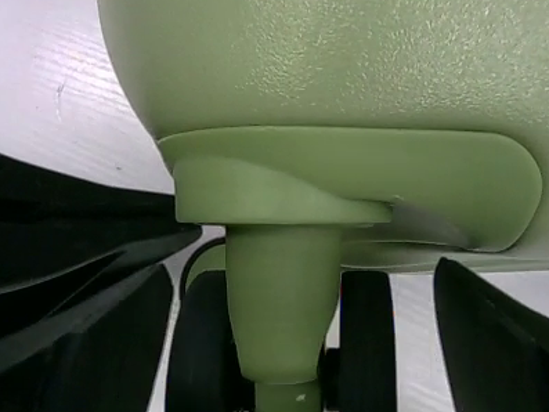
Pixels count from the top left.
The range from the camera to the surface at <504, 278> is 31.6 centimeters.
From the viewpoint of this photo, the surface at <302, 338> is 10.7 centimeters away.
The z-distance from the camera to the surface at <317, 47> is 8.4 centimeters.
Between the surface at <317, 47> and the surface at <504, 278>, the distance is 27.3 centimeters.
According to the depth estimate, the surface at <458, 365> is 12.6 centimeters from the camera.
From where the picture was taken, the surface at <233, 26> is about 8.5 centimeters away.
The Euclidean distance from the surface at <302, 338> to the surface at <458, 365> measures 4.3 centimeters.
